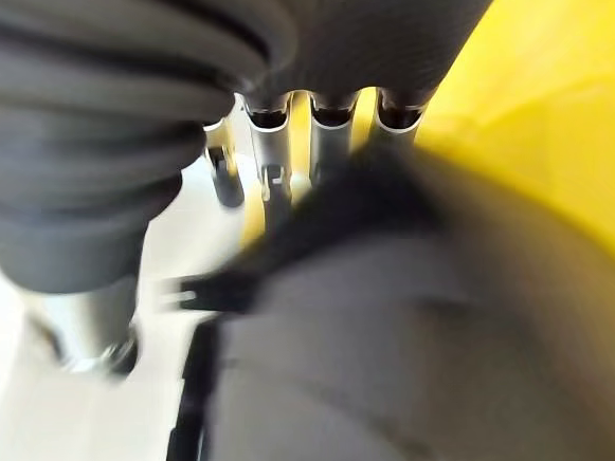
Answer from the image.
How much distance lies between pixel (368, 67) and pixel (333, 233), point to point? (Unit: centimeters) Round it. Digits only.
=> 8
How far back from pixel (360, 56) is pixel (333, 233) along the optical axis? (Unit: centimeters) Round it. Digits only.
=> 8
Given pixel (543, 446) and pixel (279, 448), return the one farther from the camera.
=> pixel (279, 448)
